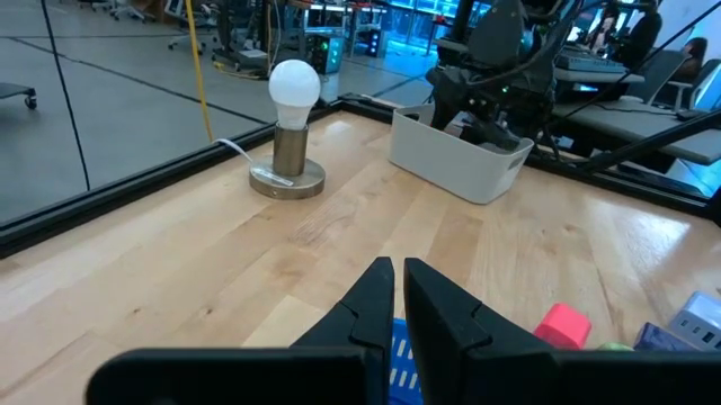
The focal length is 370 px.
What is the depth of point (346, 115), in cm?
78.5
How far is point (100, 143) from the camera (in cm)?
221.2
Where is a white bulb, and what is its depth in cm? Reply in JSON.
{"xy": [294, 86], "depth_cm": 40.3}
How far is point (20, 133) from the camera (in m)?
2.14
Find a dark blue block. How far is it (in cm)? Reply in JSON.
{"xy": [655, 341], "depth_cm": 31.7}
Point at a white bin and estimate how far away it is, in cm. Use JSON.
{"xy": [474, 170], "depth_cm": 50.1}
